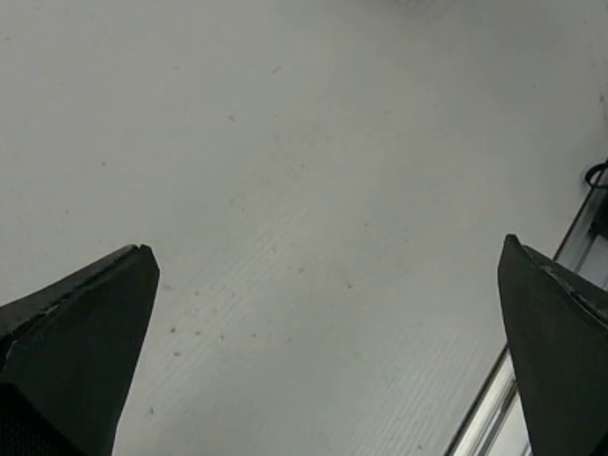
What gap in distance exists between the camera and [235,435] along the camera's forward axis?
1.259ft

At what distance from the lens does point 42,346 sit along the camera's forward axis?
102 millimetres

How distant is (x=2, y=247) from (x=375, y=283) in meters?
0.252

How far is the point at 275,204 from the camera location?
0.451 meters

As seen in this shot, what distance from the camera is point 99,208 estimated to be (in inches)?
16.92

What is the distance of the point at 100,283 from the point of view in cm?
12.4

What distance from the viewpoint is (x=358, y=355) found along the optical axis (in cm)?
41.4

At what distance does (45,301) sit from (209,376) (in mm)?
294

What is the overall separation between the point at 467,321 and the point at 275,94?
0.771 ft

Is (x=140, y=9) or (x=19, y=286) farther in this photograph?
(x=140, y=9)

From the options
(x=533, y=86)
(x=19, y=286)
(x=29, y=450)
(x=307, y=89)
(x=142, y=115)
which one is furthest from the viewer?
(x=533, y=86)

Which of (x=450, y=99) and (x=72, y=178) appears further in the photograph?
(x=450, y=99)

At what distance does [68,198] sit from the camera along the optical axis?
0.429 meters

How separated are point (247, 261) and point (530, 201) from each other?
239 mm

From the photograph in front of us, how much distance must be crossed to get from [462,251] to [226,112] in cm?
21.5

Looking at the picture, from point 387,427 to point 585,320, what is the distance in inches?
12.54

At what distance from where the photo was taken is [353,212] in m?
0.457

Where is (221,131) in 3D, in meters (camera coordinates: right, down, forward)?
(-0.063, -0.076, 0.469)

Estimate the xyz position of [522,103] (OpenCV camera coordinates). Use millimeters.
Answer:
(201, -114, 528)

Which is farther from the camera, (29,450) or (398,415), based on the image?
(398,415)

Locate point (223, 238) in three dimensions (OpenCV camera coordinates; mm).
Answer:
(-56, 7, 434)

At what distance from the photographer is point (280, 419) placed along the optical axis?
15.37 inches

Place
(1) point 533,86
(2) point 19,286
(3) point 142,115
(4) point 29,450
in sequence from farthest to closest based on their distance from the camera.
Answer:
(1) point 533,86 → (3) point 142,115 → (2) point 19,286 → (4) point 29,450
